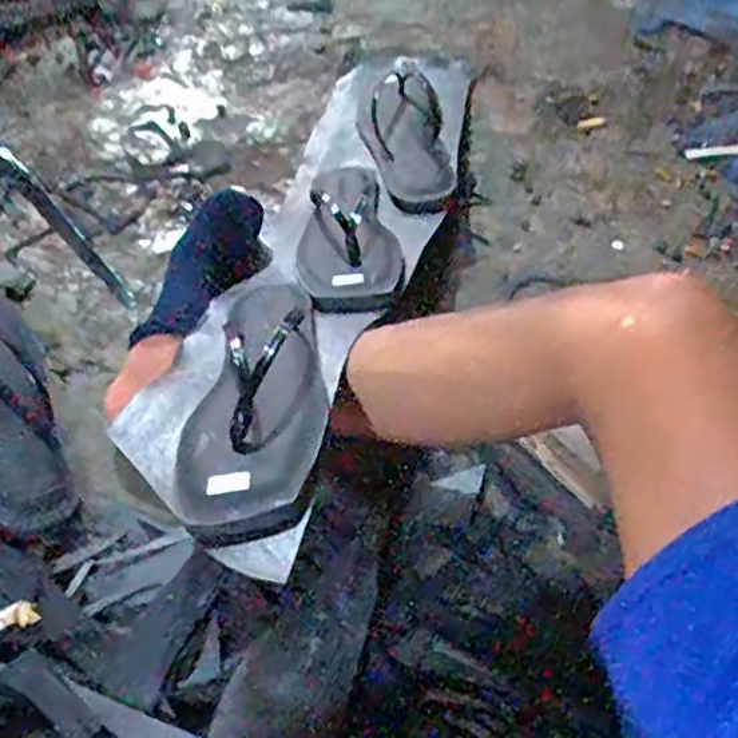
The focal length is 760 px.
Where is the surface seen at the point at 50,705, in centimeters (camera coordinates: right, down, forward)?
(-21.1, 22.2, 50.5)

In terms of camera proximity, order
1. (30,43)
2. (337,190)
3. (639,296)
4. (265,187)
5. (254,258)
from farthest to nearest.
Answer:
1. (30,43)
2. (265,187)
3. (337,190)
4. (254,258)
5. (639,296)

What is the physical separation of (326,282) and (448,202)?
0.642ft

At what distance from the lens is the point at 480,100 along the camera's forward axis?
90.0cm

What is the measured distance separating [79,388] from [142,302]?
109 millimetres

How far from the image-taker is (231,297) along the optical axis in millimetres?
649

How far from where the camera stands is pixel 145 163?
0.865 m

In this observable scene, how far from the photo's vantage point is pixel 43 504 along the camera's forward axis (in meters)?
0.601

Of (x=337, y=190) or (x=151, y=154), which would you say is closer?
(x=337, y=190)

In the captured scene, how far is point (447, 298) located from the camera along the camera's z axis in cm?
72.2

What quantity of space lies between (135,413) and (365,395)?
0.524 feet

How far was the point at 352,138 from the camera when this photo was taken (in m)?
0.844

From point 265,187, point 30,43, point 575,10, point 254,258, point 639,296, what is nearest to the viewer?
point 639,296

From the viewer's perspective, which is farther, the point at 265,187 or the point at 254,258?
the point at 265,187

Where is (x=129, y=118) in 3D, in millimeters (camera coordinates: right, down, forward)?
(-283, -295, 900)

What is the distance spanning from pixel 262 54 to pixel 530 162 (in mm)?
373

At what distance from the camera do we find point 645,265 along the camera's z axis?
75.5cm

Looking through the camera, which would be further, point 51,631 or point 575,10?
point 575,10

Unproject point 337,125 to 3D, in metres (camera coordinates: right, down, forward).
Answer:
(-0.036, -0.278, 0.869)

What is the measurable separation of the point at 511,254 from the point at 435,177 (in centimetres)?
11.1

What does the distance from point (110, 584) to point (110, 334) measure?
24.8 cm

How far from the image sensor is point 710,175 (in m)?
0.808

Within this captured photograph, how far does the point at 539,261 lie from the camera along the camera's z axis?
2.511 ft
